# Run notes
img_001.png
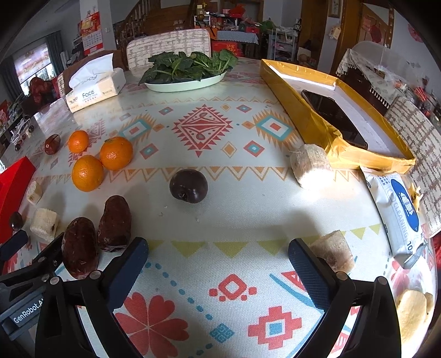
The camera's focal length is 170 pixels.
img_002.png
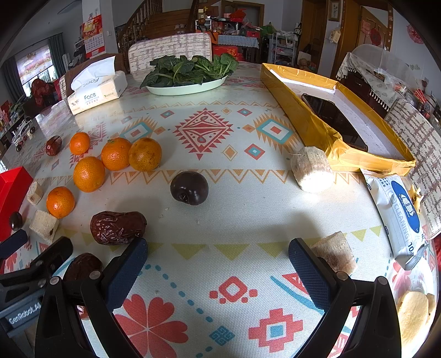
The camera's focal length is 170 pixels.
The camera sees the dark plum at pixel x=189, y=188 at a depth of 12 centimetres.
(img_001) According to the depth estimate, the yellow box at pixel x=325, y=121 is 14 centimetres from the camera.
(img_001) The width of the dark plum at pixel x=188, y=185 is 3 centimetres.
